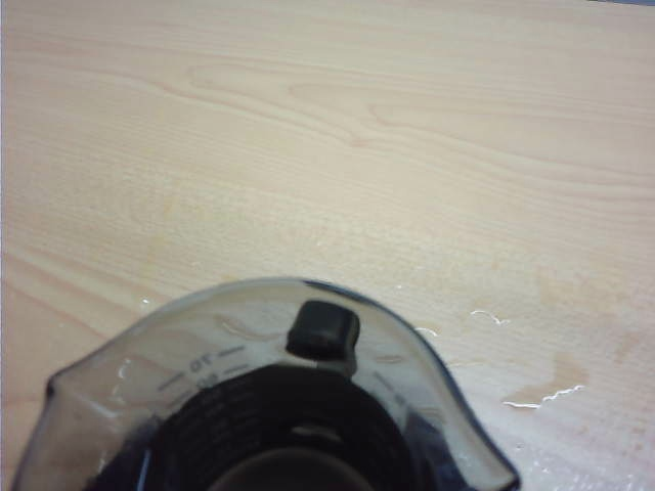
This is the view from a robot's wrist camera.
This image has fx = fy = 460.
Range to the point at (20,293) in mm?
approximately 164 millimetres
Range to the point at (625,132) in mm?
approximately 225 millimetres
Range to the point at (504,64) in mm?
approximately 278 millimetres
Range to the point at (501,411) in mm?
approximately 131 millimetres
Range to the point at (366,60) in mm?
approximately 287 millimetres
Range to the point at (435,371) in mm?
approximately 138 millimetres
